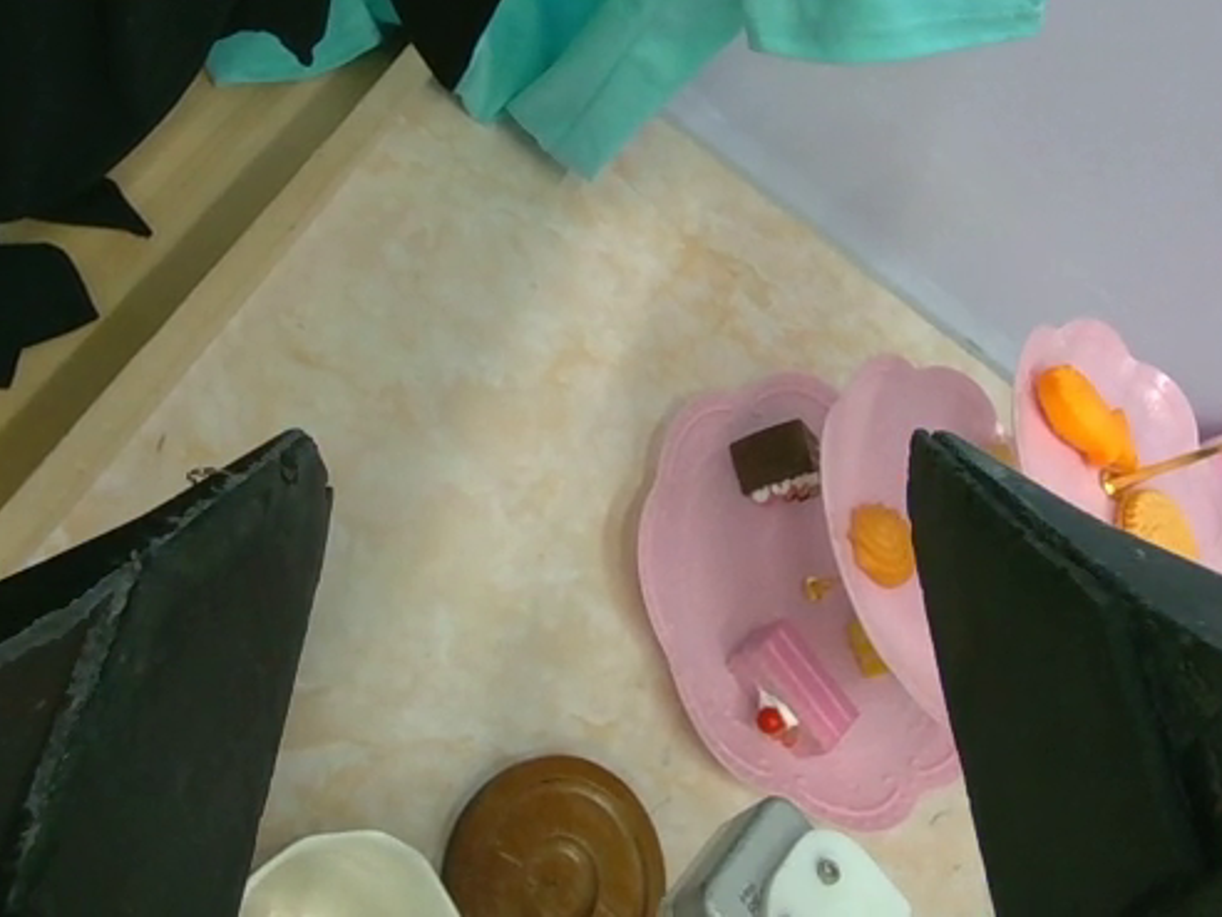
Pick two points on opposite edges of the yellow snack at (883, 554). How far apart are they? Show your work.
Physical span ≈ 3.9 cm
Edge pixels: (876, 505), (888, 587)
Span in pixels = sqrt((888 - 876)^2 + (587 - 505)^2) = 83 px
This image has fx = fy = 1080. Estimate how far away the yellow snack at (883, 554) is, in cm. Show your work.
Depth = focal length * physical span / span in pixels = 1080 * 3.9 / 83 = 50.7 cm
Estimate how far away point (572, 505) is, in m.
0.58
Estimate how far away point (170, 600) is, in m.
0.10
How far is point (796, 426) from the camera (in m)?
0.63
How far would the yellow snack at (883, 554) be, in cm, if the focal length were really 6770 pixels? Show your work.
Depth = focal length * physical span / span in pixels = 6770 * 3.9 / 83 = 318.1 cm
